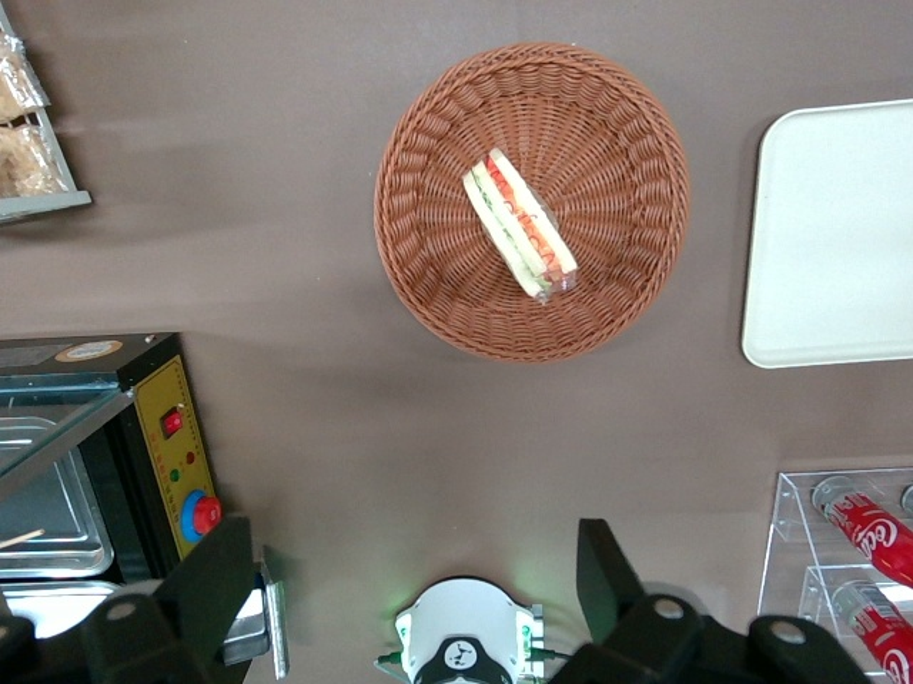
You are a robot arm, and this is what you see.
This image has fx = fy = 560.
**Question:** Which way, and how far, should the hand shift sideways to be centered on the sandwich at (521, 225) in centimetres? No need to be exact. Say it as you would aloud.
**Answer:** Right seven centimetres

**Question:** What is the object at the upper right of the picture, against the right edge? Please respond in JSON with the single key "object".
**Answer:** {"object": "white tray"}

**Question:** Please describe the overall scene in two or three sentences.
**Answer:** A greyish-brown surface holds a round wicker basket containing a wrapped sandwich, with a white tray to its right. A black and yellow appliance stands at the left below some packaged food, and red bottles rest in a clear rack at the lower right. Dark gripper parts and a small white robot-like device are visible along the bottom edge.

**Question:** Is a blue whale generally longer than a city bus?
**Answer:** Yes, an adult blue whale is generally longer than a city bus.

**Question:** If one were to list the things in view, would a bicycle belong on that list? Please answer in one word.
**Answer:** No

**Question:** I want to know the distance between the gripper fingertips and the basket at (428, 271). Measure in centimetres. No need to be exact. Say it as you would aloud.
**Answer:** Forty-three centimetres

